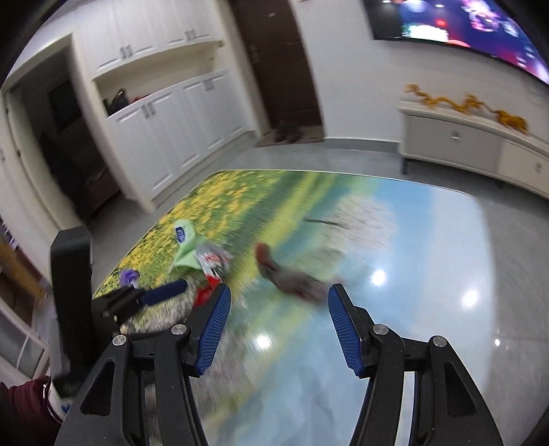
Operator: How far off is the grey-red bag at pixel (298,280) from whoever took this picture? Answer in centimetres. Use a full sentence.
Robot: Seen from the camera, the grey-red bag at pixel (298,280) lies at a depth of 20.0 cm.
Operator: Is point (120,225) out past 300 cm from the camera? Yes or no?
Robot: No
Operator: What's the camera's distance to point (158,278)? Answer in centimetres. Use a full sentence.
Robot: From the viewpoint of this photo, point (158,278) is 28.3 cm away.
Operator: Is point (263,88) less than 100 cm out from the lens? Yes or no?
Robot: No
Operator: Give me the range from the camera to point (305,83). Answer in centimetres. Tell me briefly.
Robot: Point (305,83) lies at roughly 173.0 cm from the camera.
